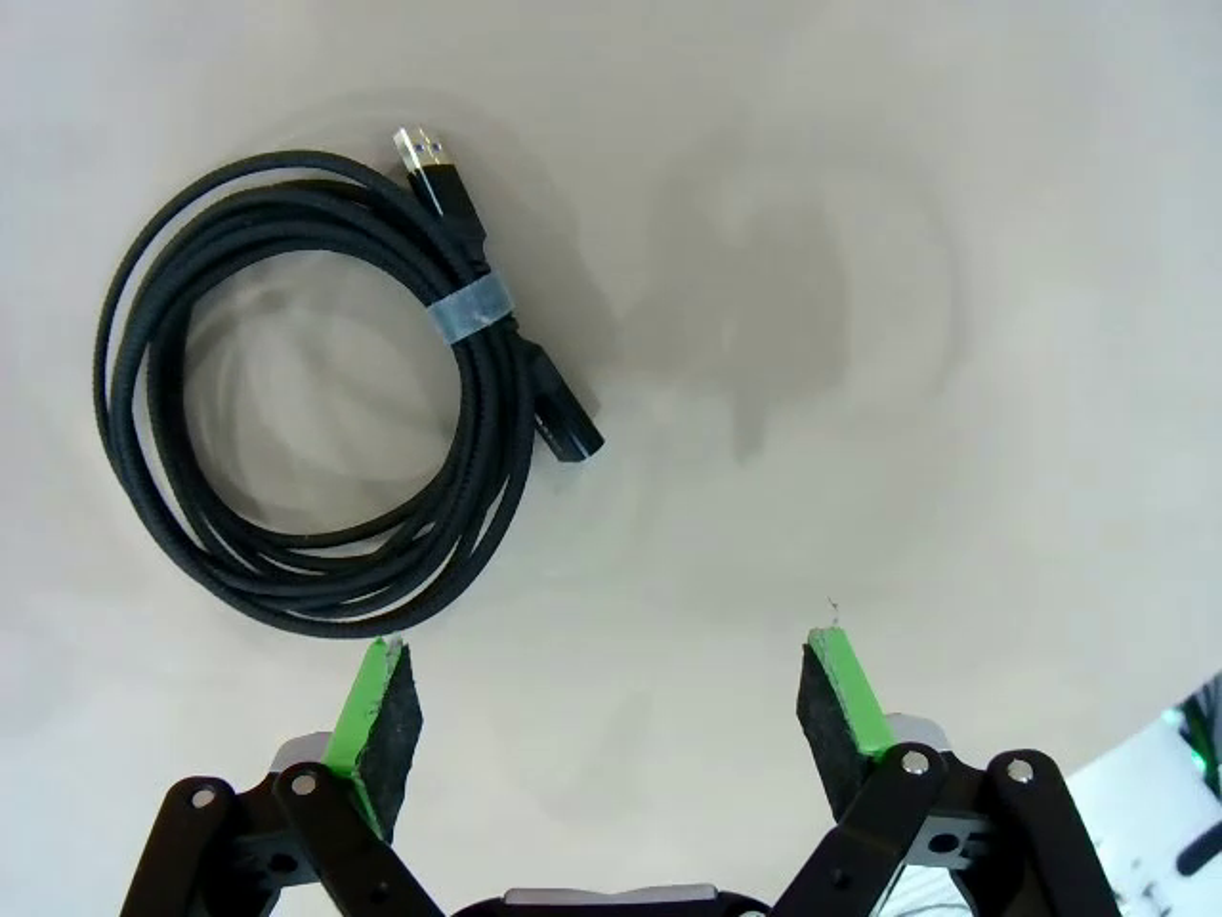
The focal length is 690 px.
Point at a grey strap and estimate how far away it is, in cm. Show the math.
Position in the image: (482, 304)
Edge pixels: (438, 326), (505, 290)
Apparent size = √((505 - 438)² + (326 - 290)²) = 76 px
Actual size ≈ 1.8 cm
Depth = focal length · actual size / apparent size = 690 · 1.8 / 76 = 16.3 cm
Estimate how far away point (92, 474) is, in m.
0.180
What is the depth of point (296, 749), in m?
0.106
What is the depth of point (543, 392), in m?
0.174
